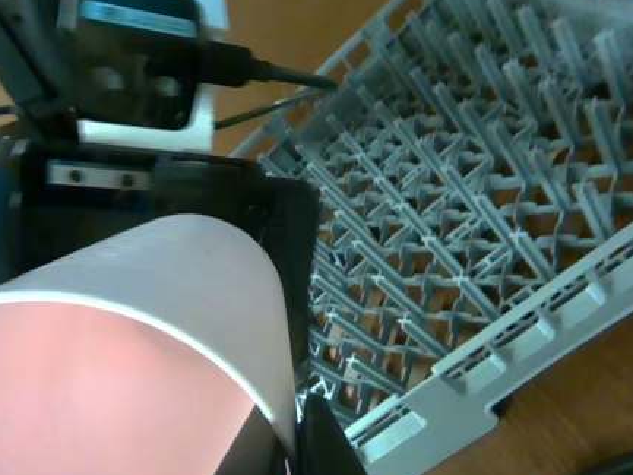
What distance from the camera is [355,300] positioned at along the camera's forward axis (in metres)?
0.51

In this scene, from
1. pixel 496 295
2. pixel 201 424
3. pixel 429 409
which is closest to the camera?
pixel 201 424

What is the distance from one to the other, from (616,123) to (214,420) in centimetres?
47.1

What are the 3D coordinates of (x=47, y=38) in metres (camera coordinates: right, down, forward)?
(-0.121, -0.090, 0.207)

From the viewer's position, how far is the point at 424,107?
2.037 feet

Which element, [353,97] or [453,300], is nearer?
[453,300]

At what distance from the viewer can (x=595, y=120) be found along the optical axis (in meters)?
0.38

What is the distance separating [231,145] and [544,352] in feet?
1.87

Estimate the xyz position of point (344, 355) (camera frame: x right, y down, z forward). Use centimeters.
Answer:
(2.8, 12.3, 49.2)

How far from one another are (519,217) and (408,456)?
0.24 metres

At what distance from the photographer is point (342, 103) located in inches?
27.74

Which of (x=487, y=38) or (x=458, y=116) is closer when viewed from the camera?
(x=458, y=116)

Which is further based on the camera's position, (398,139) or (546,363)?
(398,139)

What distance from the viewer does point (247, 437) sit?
71 millimetres

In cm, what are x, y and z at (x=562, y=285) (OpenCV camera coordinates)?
(15.4, 3.0, 30.5)

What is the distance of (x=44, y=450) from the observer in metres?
0.10

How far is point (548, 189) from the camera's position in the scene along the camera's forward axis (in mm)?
421

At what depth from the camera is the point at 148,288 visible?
0.246 feet

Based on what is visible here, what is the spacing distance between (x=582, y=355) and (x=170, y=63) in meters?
0.36

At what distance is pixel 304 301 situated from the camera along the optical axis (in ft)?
0.59

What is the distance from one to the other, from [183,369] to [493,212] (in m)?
0.39

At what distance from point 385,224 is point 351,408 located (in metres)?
0.21

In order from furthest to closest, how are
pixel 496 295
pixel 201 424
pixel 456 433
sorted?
1. pixel 496 295
2. pixel 456 433
3. pixel 201 424
